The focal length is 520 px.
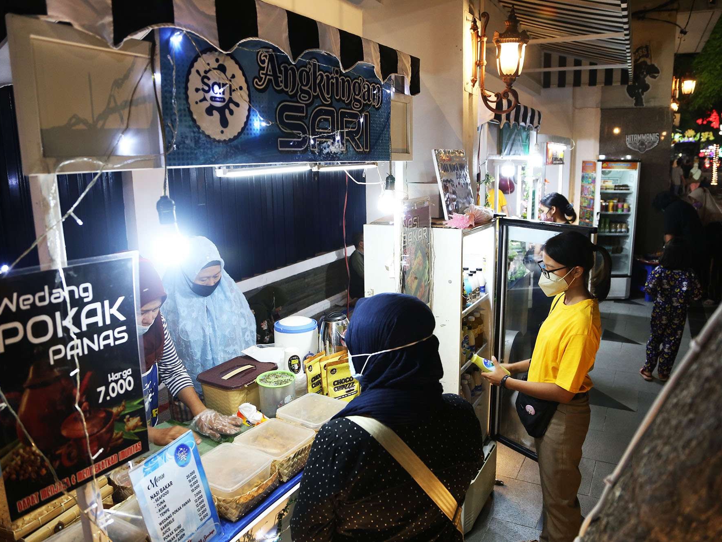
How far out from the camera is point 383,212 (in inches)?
260

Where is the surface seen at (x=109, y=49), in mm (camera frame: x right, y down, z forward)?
(-913, -803, 1901)

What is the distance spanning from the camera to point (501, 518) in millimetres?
4249

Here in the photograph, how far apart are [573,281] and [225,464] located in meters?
2.33

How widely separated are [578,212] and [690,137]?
2127cm

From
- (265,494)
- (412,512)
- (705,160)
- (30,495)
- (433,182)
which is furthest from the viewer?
(705,160)

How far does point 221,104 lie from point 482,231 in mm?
3112

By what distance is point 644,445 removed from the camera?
2.60ft

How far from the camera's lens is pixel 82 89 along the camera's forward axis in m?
1.83

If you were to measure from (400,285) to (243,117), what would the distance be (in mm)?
1838

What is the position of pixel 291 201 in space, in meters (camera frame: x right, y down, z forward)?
(-0.73, -0.73, 5.49)

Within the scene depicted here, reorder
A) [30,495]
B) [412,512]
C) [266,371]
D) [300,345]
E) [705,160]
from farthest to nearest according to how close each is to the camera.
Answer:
[705,160], [300,345], [266,371], [412,512], [30,495]

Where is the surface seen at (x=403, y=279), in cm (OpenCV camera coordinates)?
(32, 6, 398)

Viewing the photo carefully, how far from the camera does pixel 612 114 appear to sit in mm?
11095

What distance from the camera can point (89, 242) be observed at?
3.32 meters

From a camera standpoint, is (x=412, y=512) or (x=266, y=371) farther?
(x=266, y=371)

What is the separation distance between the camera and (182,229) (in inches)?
160

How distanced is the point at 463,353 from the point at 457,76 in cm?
280

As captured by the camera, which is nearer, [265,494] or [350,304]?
[265,494]

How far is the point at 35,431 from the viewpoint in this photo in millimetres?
1585

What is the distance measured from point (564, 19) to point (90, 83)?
6378mm

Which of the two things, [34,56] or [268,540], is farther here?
[268,540]

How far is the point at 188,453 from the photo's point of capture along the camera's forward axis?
2075 mm
